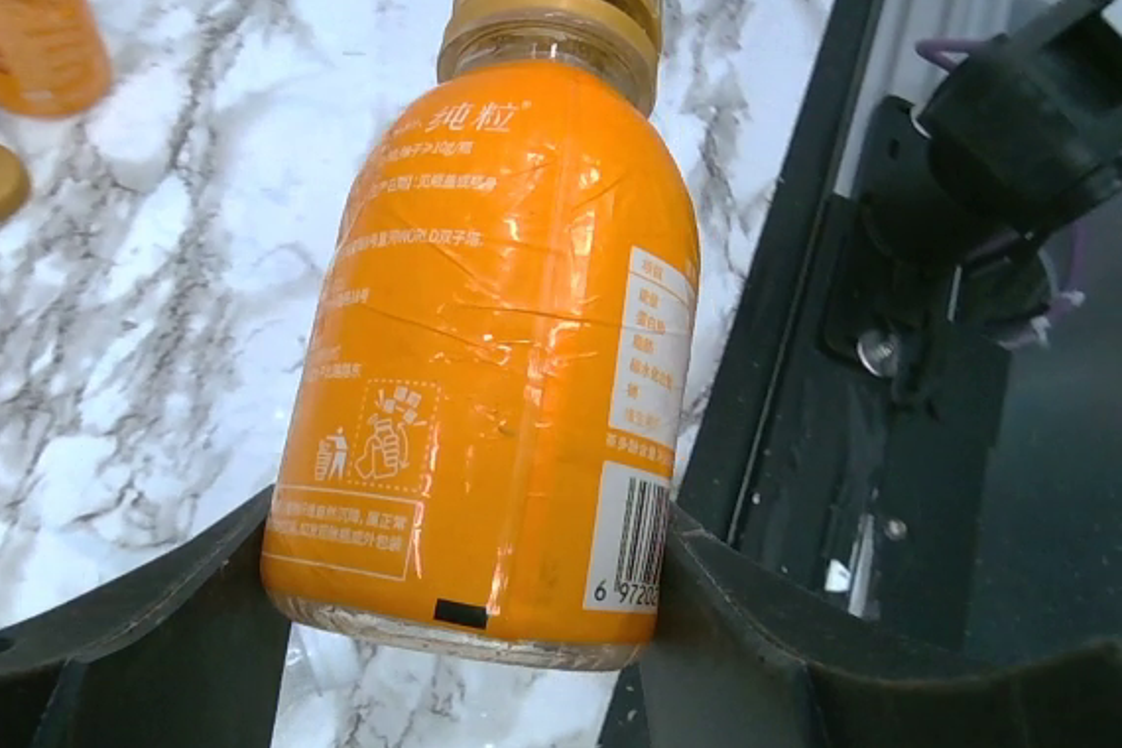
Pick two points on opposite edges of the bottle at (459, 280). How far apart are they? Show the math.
True size ≈ 5.6 cm
Endpoints: (333, 263), (694, 313)
Apparent size = √((694 - 333)² + (313 - 263)²) = 364 px
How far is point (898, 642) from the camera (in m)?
0.075
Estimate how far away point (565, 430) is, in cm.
10.0
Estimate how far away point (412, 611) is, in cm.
9.5
